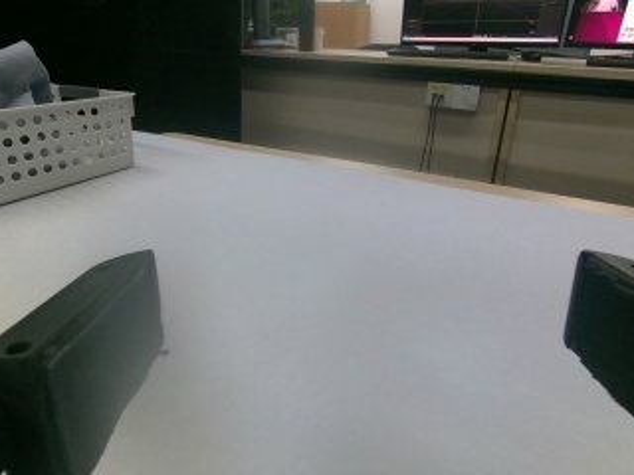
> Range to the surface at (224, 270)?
297 millimeters or so.
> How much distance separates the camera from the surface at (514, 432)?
Depth: 180 millimeters.
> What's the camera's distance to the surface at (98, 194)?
About 422 millimeters from the camera.
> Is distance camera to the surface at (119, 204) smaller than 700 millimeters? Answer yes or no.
yes
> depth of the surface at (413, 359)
About 220 millimeters from the camera.
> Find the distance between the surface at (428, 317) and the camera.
252 millimeters or so.
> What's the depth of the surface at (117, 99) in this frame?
Approximately 468 millimeters.
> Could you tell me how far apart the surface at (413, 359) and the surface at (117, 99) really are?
About 420 millimeters apart.
